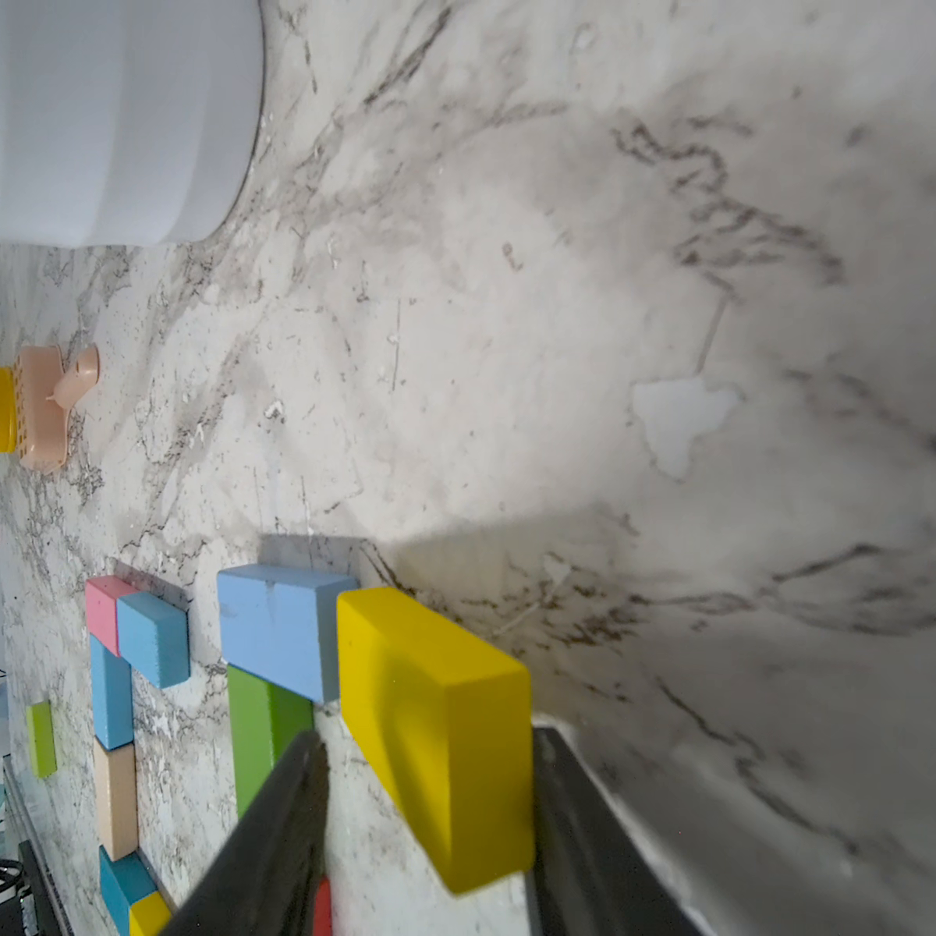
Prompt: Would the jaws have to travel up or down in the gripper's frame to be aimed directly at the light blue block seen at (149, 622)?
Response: down

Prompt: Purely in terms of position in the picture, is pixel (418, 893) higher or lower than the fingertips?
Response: Lower.

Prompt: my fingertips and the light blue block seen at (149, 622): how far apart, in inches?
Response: 7.1

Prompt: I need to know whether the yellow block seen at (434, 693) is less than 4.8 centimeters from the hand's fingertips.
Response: Yes.

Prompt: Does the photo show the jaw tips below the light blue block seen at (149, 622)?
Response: Yes.

